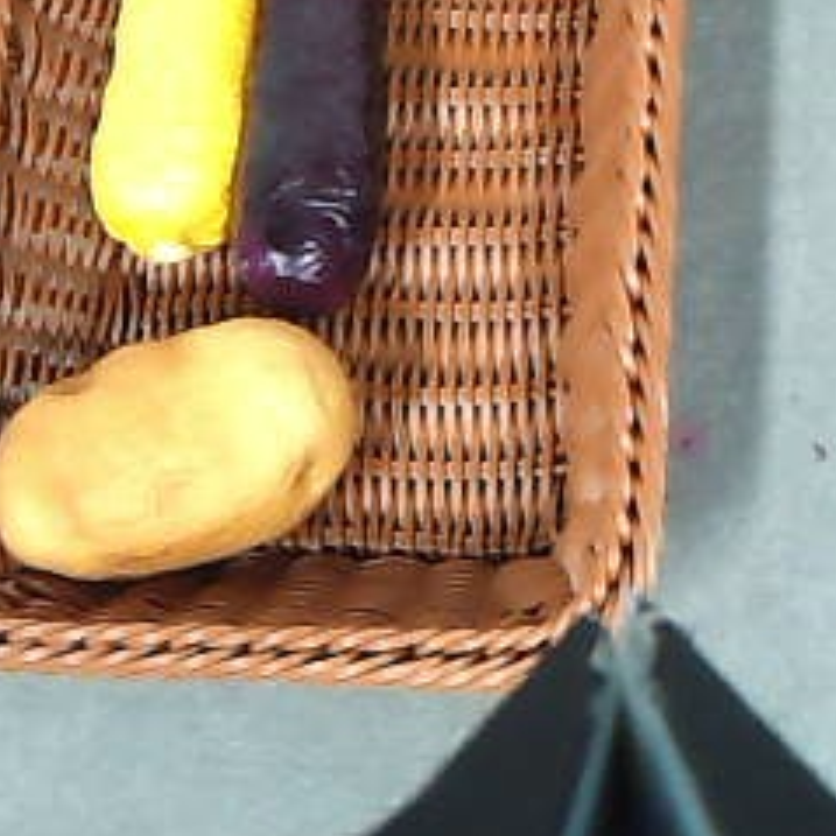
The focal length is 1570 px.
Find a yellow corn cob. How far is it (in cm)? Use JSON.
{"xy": [183, 33], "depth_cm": 42.9}
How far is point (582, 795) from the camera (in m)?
0.095
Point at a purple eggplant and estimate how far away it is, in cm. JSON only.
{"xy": [316, 36], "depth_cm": 42.6}
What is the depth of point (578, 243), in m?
0.433
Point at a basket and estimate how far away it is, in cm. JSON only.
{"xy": [631, 106], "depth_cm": 40.1}
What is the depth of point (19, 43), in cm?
43.3
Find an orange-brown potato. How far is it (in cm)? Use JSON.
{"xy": [176, 442], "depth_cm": 38.5}
